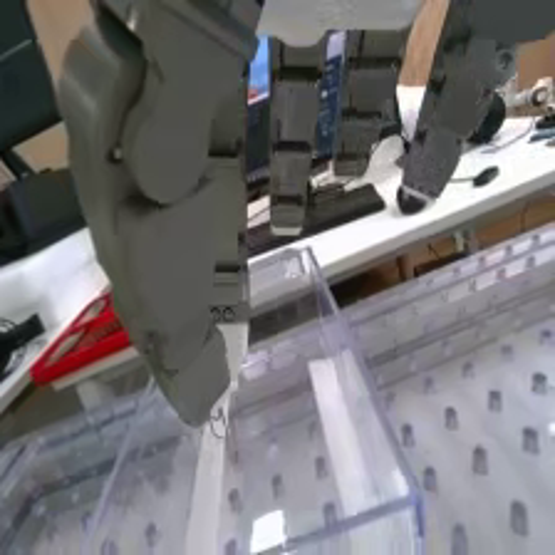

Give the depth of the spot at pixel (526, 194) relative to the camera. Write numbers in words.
Fifty-nine centimetres
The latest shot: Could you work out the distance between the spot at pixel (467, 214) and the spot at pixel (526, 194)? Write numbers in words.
Eleven centimetres
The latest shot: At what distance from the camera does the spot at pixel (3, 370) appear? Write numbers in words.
Sixty-eight centimetres
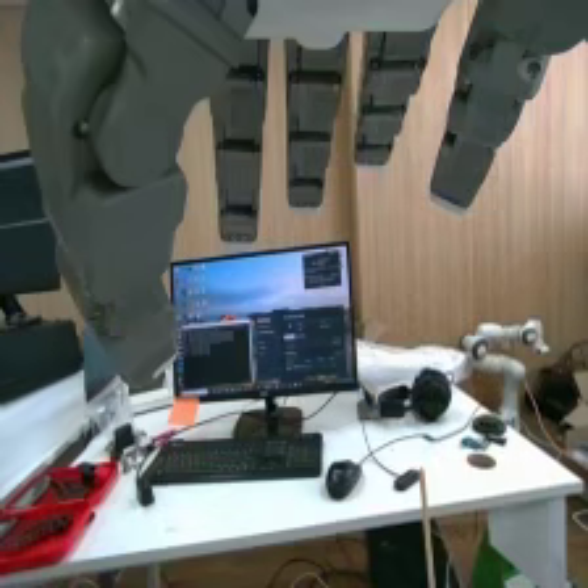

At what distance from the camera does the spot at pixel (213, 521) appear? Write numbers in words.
Seventy-two centimetres
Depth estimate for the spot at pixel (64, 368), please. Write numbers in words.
One hundred eighteen centimetres
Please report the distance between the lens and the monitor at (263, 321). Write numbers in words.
One hundred six centimetres
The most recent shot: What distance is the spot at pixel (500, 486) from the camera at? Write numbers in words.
Seventy-three centimetres
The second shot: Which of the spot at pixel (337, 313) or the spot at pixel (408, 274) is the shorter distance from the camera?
The spot at pixel (337, 313)
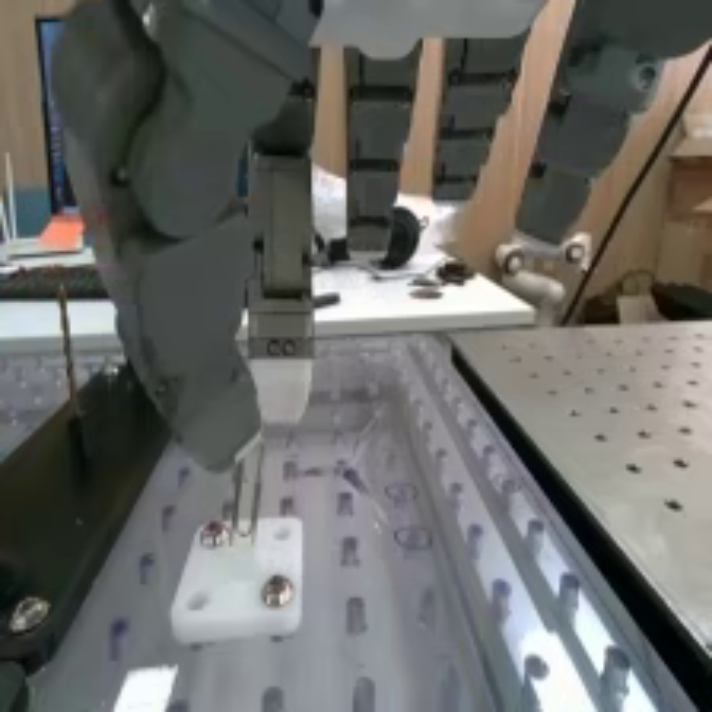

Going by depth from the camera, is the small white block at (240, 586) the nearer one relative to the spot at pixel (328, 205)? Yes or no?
Yes
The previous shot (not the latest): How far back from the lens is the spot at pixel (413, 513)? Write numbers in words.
Sixty-nine centimetres
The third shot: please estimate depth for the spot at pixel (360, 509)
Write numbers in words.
Nineteen centimetres
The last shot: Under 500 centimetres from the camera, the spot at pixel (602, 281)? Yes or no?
Yes
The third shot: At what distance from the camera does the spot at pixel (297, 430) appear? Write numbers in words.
Twenty-four centimetres
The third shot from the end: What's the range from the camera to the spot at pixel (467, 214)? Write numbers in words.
Fifty-nine centimetres
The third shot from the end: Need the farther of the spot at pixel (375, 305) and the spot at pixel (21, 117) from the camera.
The spot at pixel (21, 117)
